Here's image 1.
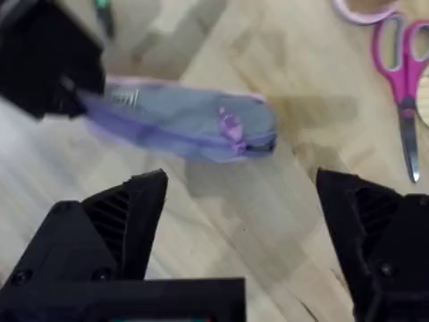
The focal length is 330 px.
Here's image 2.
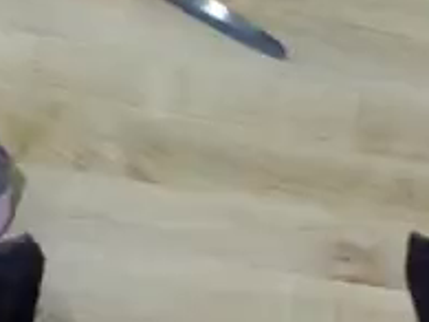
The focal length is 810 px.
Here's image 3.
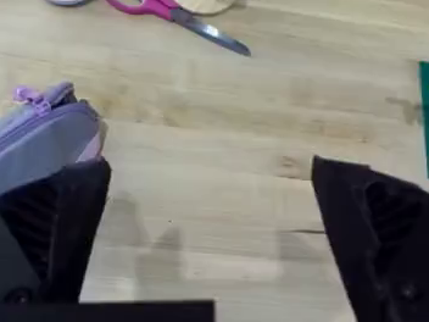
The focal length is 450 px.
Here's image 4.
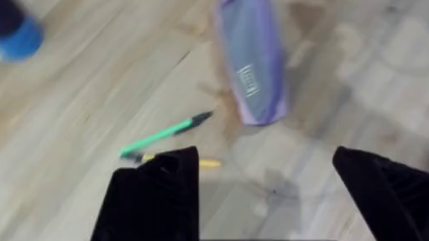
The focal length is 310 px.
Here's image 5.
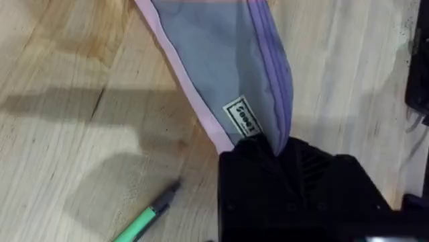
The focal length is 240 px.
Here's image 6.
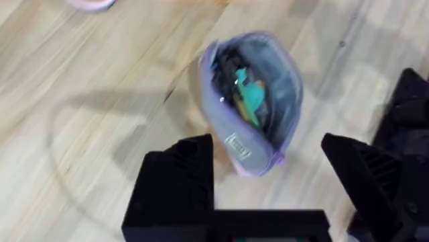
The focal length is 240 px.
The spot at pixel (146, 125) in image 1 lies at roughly 302 mm from the camera.
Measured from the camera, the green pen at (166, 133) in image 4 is 449 mm away.
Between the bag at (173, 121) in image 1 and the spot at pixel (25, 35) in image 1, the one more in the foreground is the spot at pixel (25, 35) in image 1.
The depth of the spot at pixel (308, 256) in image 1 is 434 mm.
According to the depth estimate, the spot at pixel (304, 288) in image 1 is 444 mm from the camera.
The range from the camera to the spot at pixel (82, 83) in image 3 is 511 mm.
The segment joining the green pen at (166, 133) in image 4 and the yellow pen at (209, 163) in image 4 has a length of 77 mm.
